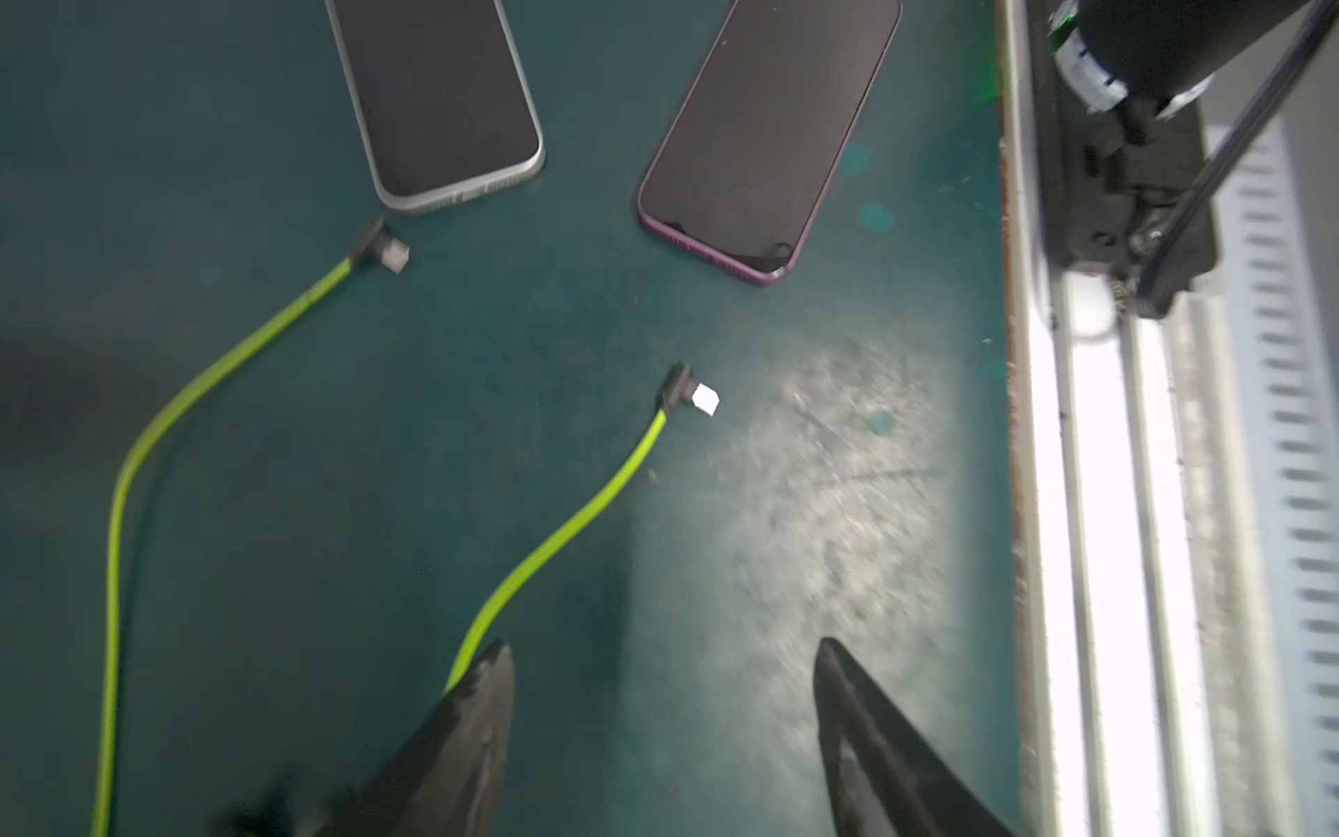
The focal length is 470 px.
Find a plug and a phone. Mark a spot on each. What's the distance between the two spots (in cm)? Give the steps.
Plug: pixel (379, 245), depth ≈ 19.1 cm
Phone: pixel (732, 190), depth ≈ 20.1 cm
Difference in the image plane ≈ 14.8 cm
Depth difference = 20.1 − 19.1 = 1.0 cm
Distance = √(difference in the image plane² + depth difference²) = √(14.8² + 1.0²) = 14.8 cm
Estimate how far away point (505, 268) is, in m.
0.195
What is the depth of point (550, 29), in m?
0.216
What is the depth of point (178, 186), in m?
0.195
